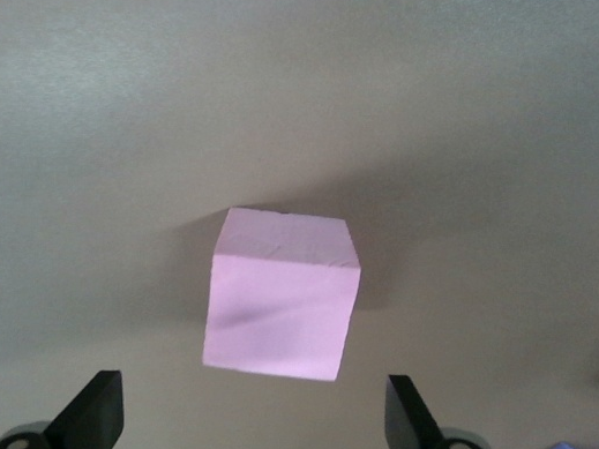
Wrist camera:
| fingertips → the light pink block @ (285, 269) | 0.053 metres. |
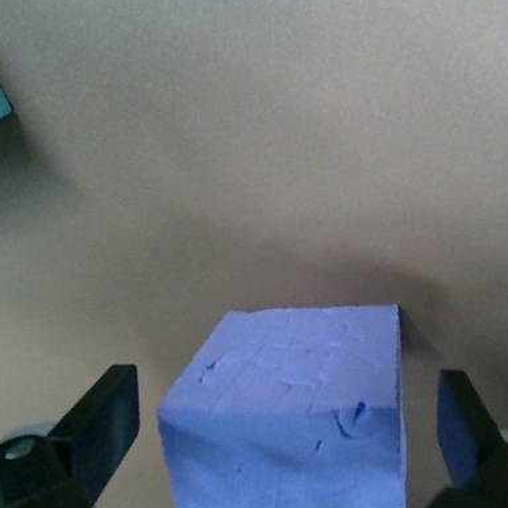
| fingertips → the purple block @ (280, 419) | 0.044 metres. |
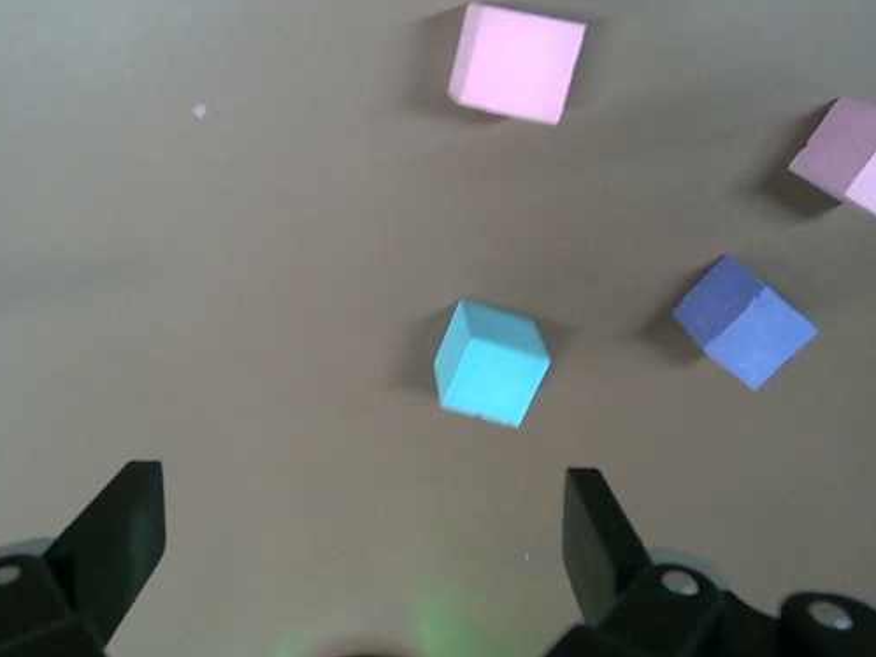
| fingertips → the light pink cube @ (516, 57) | 0.299 metres. |
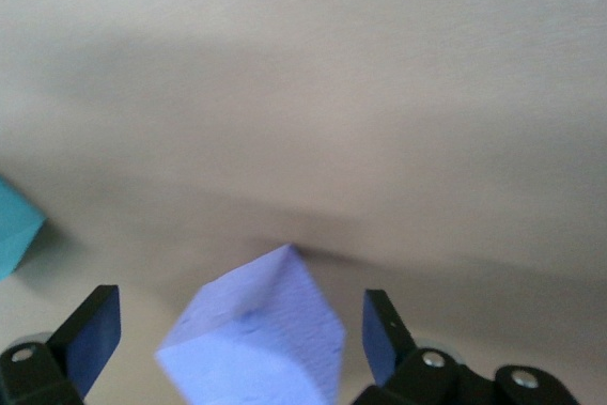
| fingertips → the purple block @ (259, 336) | 0.021 metres. |
